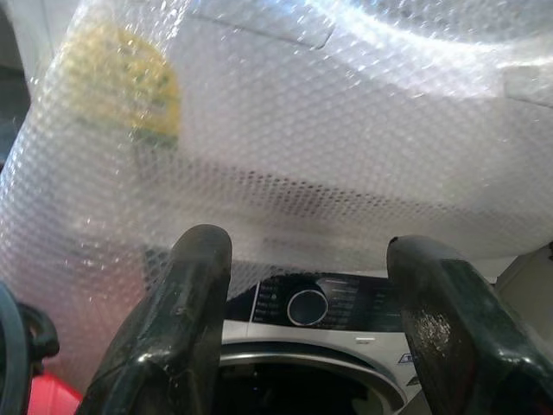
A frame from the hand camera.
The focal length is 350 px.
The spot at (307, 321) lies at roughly 0.417 meters from the camera.
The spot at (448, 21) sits 0.245 meters from the camera.
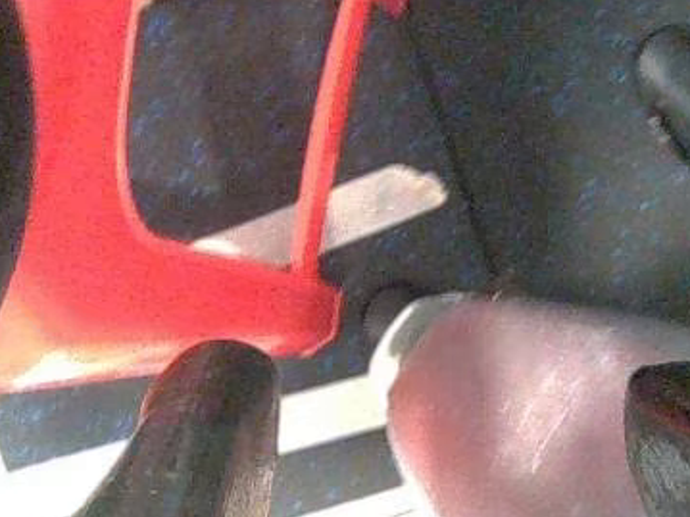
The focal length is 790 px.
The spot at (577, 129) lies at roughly 0.619 meters from the camera.
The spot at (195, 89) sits 0.631 meters from the camera.
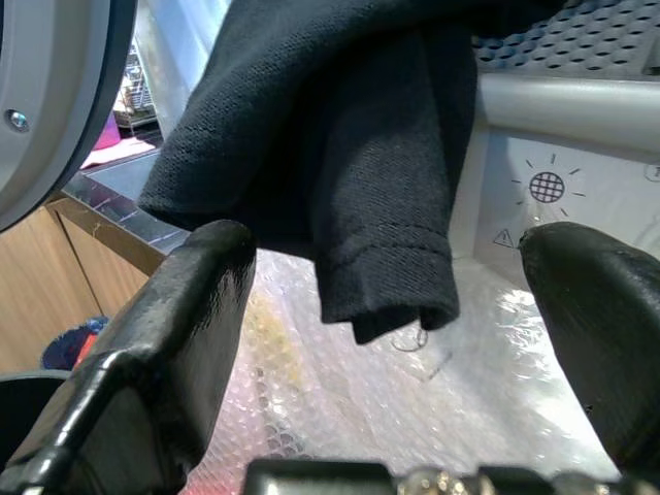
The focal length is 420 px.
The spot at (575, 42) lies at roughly 0.136 meters from the camera.
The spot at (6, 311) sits 1.055 meters from the camera.
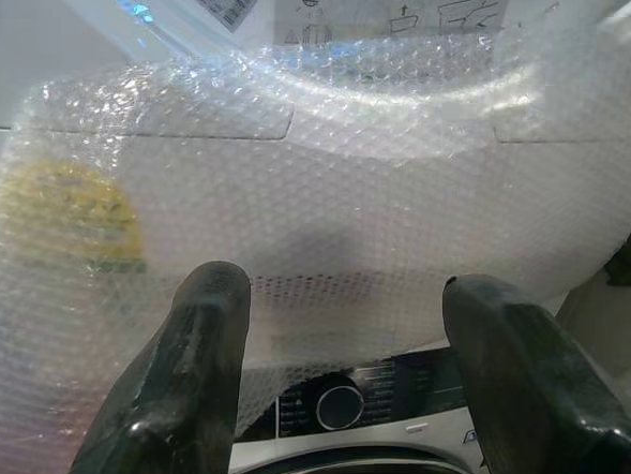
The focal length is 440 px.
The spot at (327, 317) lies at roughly 0.350 meters from the camera.
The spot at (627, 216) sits 0.393 meters from the camera.
